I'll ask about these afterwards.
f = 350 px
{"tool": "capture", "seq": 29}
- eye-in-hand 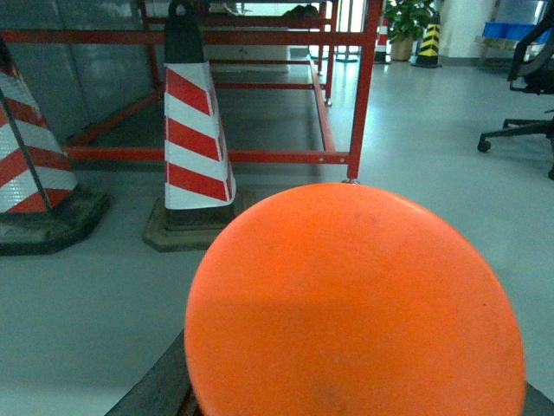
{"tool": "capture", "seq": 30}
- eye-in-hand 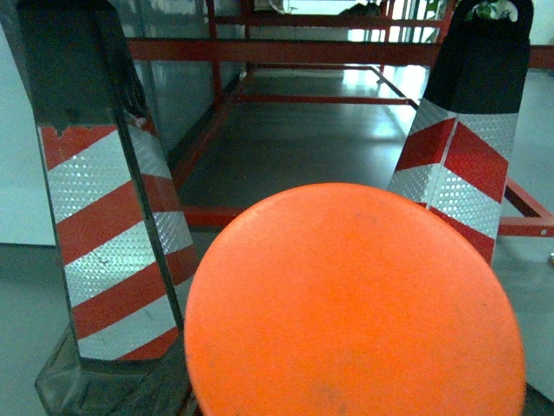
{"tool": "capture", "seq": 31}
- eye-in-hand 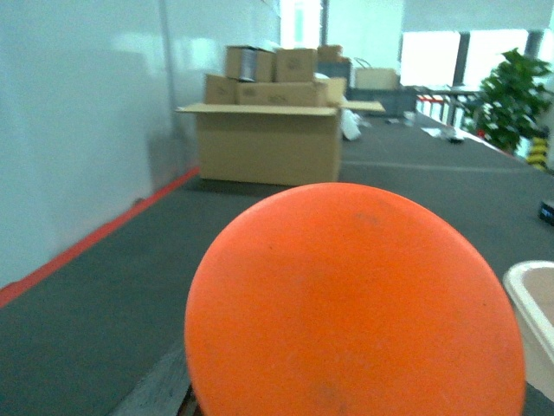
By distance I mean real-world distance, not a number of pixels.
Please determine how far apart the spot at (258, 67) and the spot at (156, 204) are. 521 millimeters
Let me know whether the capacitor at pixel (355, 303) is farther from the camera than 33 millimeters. Yes
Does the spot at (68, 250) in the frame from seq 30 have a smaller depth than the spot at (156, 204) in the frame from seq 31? Yes
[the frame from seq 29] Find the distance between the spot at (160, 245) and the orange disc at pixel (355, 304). 1056 millimeters
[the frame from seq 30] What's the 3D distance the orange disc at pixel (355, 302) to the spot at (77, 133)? 488 millimeters
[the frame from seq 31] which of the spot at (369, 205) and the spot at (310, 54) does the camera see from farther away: The spot at (310, 54)
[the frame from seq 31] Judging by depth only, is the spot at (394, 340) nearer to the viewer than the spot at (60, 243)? Yes
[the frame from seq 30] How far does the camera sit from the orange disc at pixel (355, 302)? 63 millimeters
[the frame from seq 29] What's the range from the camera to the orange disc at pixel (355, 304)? 74 millimeters
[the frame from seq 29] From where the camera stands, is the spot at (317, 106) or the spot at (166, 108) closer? The spot at (166, 108)
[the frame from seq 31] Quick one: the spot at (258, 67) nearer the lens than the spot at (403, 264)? No
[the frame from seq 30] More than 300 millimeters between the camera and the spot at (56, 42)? Yes
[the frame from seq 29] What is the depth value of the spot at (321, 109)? 1992 millimeters
